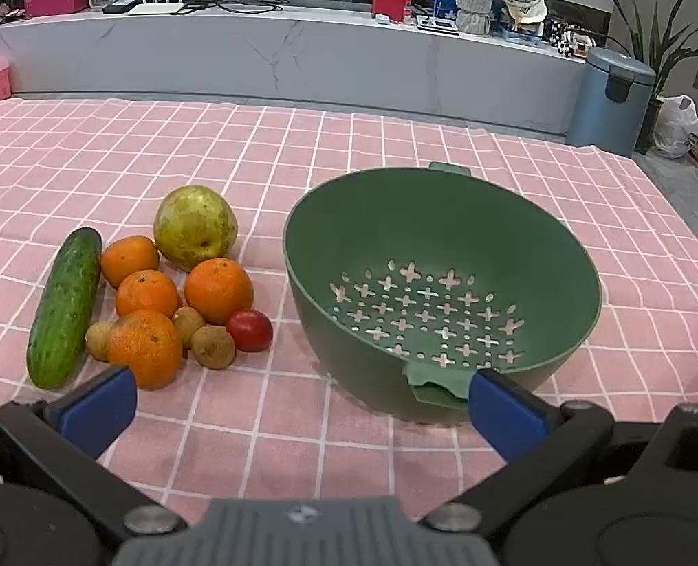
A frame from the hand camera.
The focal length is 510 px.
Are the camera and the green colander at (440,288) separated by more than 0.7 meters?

no

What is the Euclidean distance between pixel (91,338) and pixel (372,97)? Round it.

about 1.63 meters

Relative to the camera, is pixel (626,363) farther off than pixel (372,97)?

no

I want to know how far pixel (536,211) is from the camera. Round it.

about 0.34 meters

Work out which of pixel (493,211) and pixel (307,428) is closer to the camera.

pixel (307,428)

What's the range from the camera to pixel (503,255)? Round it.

about 0.37 meters

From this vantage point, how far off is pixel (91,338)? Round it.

about 0.29 meters

